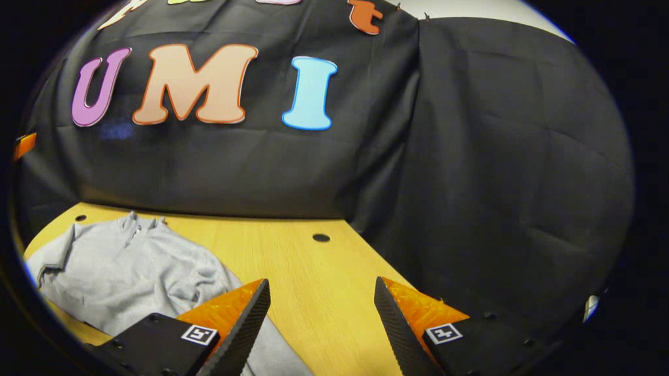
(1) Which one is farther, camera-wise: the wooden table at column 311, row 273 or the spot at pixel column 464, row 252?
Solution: The spot at pixel column 464, row 252 is further.
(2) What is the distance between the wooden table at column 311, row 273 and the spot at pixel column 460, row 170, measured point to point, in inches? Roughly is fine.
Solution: Roughly 25 inches.
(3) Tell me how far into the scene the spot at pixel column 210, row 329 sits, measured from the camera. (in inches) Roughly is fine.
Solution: Close to 2 inches.
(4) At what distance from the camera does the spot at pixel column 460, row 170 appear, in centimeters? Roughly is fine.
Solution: Roughly 67 centimeters.
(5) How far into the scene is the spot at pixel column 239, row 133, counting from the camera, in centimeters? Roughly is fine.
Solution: About 61 centimeters.
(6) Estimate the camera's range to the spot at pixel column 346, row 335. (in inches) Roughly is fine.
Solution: About 10 inches.
